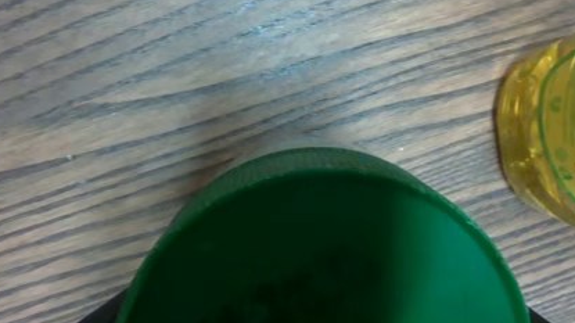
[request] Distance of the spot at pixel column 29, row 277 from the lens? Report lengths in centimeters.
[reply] ~14.9 centimeters
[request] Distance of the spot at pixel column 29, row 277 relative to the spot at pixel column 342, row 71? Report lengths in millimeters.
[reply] ~121 millimeters
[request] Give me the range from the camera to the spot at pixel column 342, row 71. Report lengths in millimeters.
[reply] ~149 millimeters
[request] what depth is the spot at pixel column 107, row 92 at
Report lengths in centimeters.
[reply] ~14.5 centimeters
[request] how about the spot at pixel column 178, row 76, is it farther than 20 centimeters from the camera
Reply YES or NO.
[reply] NO
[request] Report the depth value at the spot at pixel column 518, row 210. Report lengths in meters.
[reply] ~0.157 meters
